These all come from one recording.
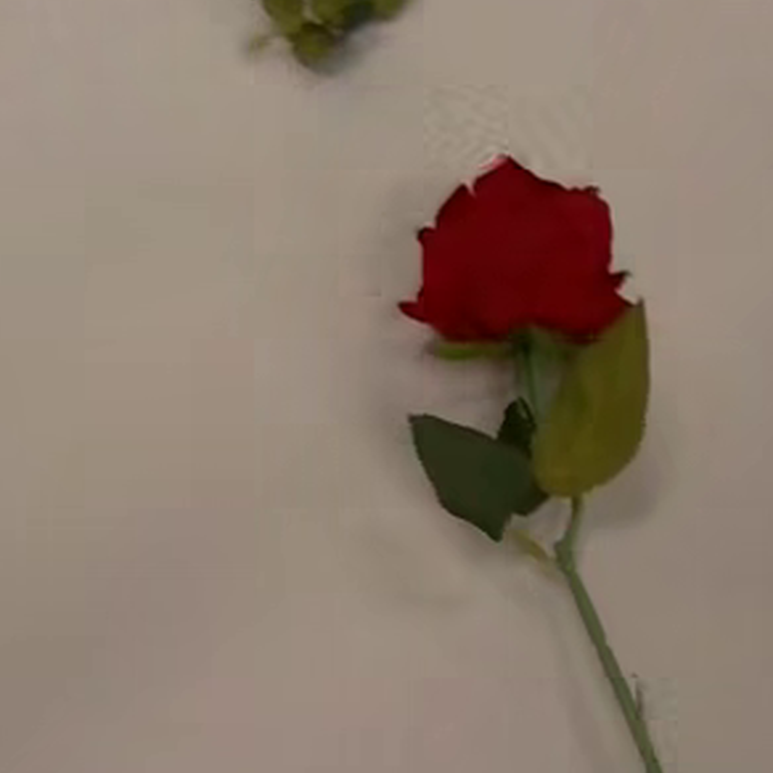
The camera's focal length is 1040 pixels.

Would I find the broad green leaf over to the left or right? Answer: right
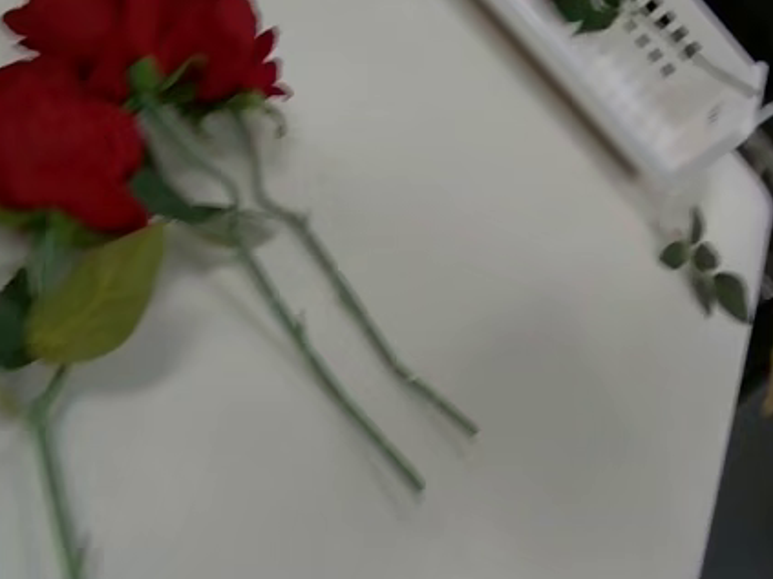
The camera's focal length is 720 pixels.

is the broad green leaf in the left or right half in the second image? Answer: left
